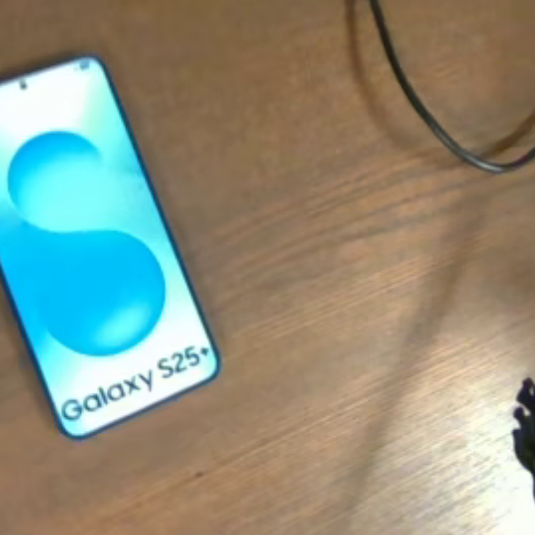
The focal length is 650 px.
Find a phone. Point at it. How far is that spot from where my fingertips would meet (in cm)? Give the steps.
Where the fingertips would meet: at (234, 417), depth ≈ 9.5 cm
Phone: at (106, 307), depth ≈ 28.5 cm
Forward = object depth - fingertip depth = 28.5 - 9.5 = 19.0 cm
Right of the fingertips ≈ -5.8 cm
Down from the fingertips ≈ 1.9 cm
Total distance = √(forward² + right² + down²) = √(19.0² + (-5.8)² + 1.9²) = 20.0 cm
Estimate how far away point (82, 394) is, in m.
0.278
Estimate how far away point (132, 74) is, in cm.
31.1
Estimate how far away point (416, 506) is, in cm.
31.6
